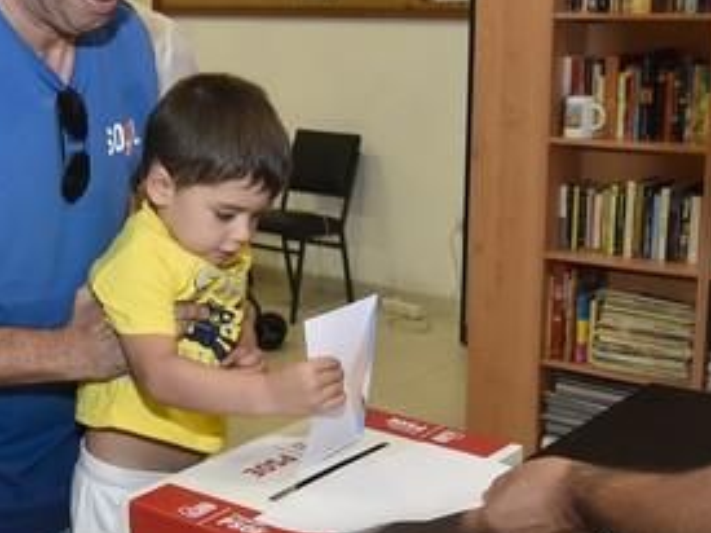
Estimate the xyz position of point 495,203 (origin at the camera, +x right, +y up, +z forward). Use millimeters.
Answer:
(458, 207, 4062)

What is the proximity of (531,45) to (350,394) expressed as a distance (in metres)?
2.74

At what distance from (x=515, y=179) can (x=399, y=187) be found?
2.15 m

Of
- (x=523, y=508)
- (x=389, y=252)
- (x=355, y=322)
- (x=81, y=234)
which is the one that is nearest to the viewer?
(x=523, y=508)

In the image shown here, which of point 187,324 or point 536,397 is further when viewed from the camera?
point 536,397

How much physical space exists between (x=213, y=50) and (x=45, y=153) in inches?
209

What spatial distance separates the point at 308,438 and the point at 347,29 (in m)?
5.01

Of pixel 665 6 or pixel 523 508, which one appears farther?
pixel 665 6

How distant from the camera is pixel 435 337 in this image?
5619 mm

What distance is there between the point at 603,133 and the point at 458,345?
179cm

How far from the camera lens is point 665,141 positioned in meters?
3.84

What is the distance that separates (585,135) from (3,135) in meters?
2.73

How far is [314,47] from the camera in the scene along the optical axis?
6256mm

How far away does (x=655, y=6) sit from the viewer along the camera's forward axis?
3787mm

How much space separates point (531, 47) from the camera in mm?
3865

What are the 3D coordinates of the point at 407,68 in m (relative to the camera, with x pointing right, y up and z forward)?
(0.25, 0.95, 5.95)

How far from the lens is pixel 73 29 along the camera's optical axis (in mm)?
1474

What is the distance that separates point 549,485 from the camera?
104 cm

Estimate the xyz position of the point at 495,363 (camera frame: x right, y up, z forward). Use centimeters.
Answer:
(47, -33, 416)

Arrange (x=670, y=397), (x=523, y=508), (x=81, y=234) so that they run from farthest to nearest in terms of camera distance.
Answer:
(x=670, y=397)
(x=81, y=234)
(x=523, y=508)

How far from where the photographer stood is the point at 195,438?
159cm

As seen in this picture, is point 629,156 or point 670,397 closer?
point 670,397

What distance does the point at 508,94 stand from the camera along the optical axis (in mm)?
3931
